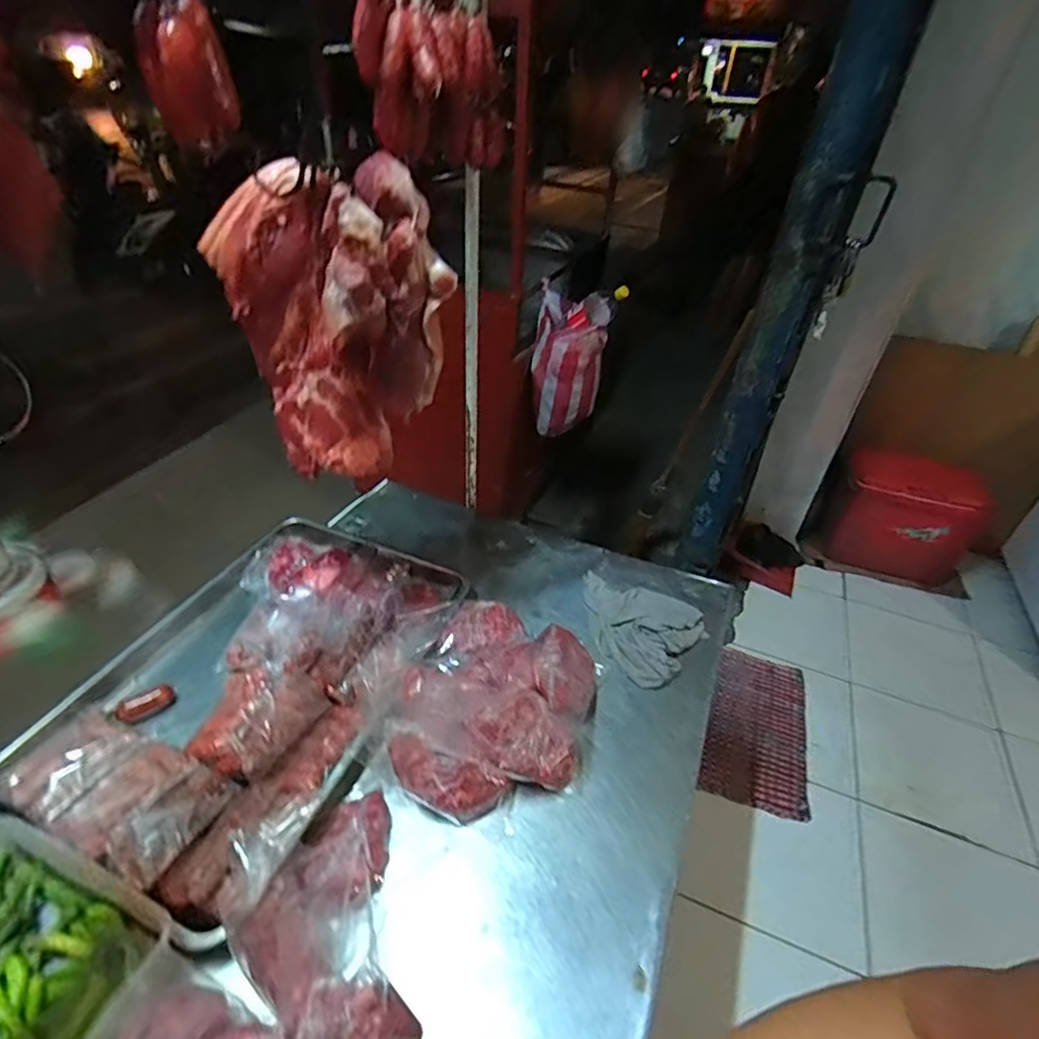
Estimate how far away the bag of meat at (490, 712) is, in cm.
78.5
